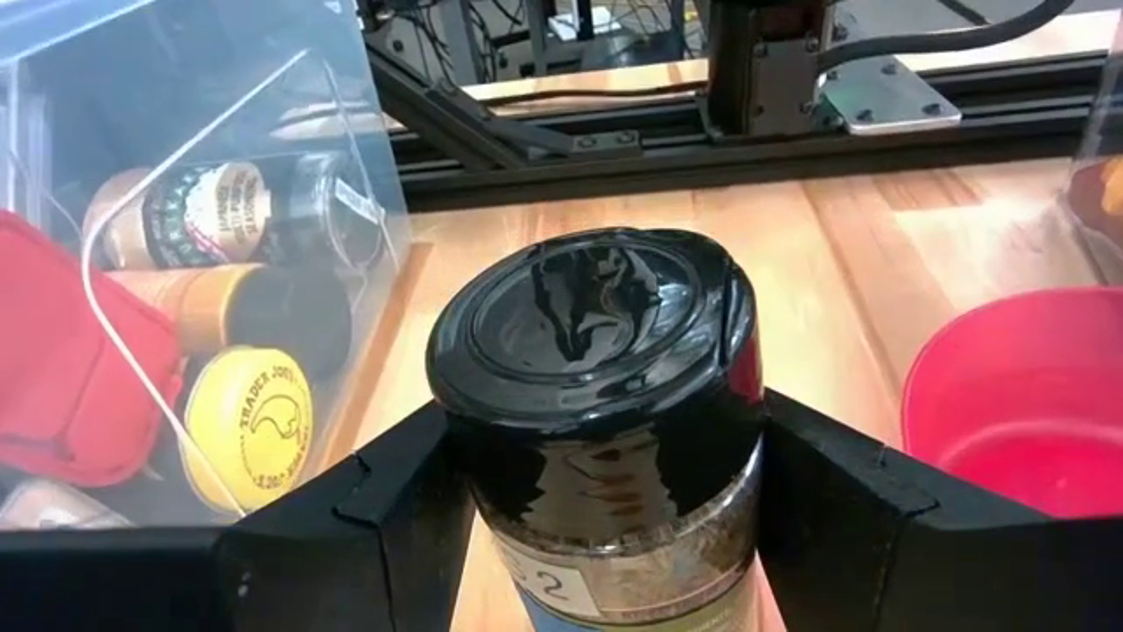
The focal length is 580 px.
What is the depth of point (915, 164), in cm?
27.5
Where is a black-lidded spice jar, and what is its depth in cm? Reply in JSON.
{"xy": [597, 380], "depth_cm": 6.7}
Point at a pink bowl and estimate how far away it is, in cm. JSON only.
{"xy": [1029, 395], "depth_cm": 16.2}
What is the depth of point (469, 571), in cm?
16.3
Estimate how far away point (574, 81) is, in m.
0.41
